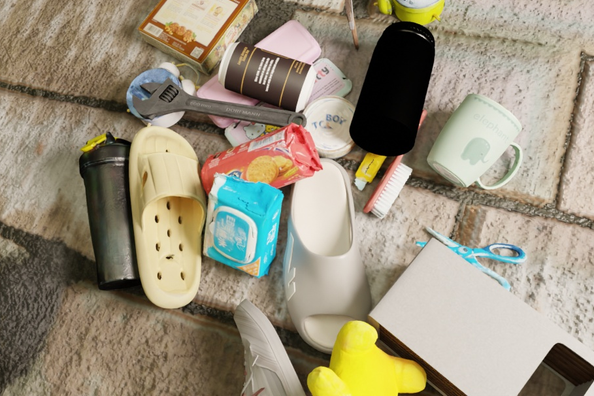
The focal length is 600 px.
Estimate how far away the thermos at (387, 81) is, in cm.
82.8
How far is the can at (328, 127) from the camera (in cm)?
85.2
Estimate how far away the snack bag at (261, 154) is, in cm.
82.7
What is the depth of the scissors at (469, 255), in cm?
75.2
